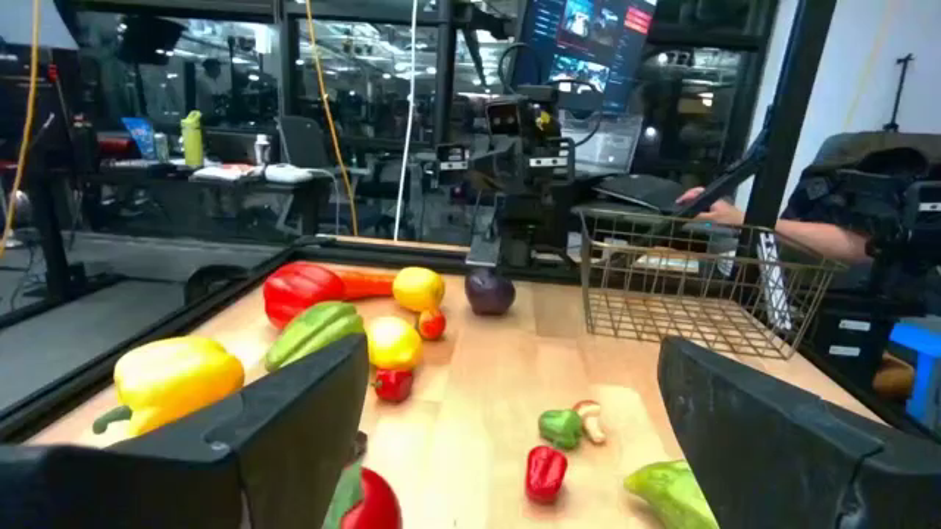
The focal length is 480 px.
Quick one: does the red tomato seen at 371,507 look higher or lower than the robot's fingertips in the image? lower
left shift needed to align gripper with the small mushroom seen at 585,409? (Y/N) N
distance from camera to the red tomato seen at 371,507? 25.2 centimeters
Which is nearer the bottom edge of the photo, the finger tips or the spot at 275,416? the spot at 275,416
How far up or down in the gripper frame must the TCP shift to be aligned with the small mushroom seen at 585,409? 19.1 centimeters down
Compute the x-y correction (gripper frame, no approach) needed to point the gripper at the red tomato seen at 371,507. 6.6 centimeters left and 15.0 centimeters down
